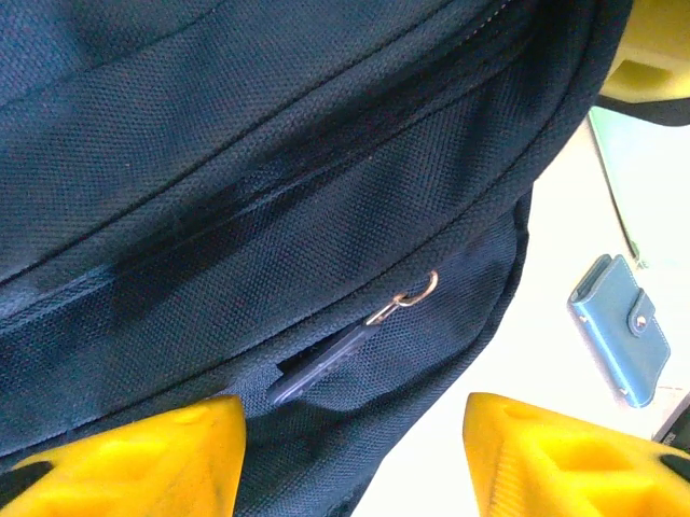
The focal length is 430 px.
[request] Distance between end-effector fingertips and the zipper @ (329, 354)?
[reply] My estimate: 0.014 m.
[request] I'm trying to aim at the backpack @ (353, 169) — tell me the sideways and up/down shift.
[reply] Shift 0.000 m left and 0.048 m up.
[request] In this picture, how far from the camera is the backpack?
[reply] It's 0.092 m away.
